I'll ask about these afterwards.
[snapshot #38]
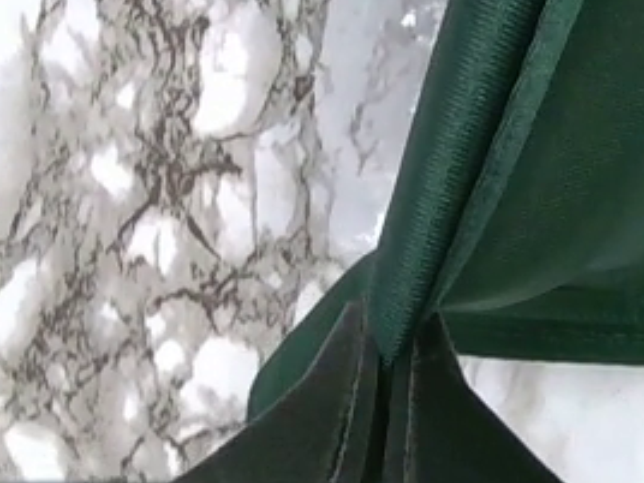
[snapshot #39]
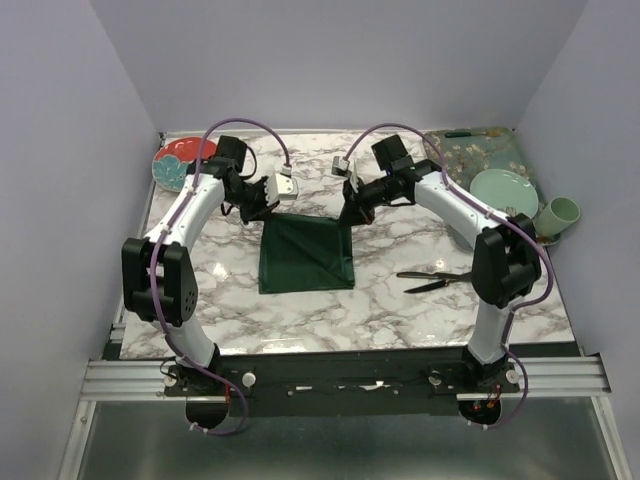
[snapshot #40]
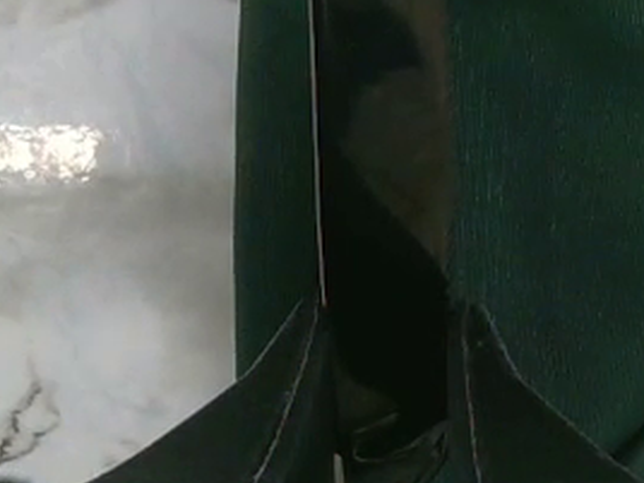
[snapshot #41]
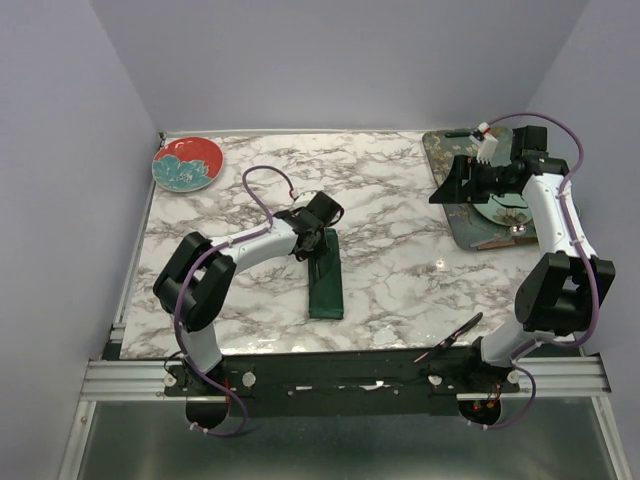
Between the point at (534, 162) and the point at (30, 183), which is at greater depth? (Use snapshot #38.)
the point at (30, 183)
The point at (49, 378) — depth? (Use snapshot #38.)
~30.8 cm
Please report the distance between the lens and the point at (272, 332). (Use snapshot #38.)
~28.8 cm
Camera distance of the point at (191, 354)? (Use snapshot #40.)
~18.2 cm
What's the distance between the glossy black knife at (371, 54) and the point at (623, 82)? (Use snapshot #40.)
~4.3 cm
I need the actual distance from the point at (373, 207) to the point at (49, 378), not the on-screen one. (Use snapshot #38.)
~11.8 cm
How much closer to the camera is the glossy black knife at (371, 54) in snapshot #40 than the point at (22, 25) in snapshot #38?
17.1 cm
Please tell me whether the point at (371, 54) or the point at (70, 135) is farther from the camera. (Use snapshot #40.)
the point at (70, 135)
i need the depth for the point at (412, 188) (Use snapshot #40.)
~11.8 cm
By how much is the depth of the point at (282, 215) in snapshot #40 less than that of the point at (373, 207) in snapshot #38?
14.3 cm
